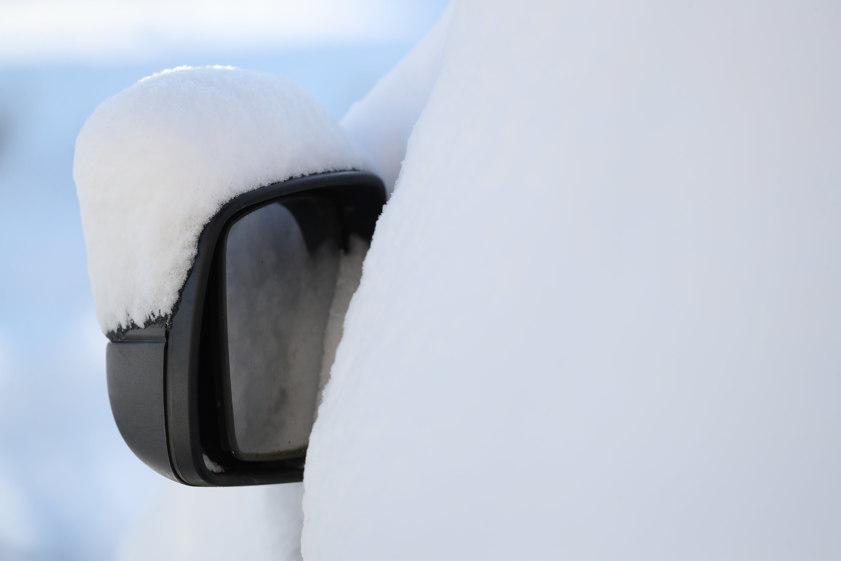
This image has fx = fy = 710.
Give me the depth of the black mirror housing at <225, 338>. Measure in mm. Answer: About 429mm
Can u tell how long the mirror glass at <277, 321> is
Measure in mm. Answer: About 180mm
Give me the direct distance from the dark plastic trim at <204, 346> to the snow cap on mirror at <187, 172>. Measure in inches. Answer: About 4.1in
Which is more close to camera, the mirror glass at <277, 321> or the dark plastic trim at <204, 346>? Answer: The dark plastic trim
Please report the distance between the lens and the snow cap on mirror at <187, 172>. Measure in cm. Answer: About 40.1cm
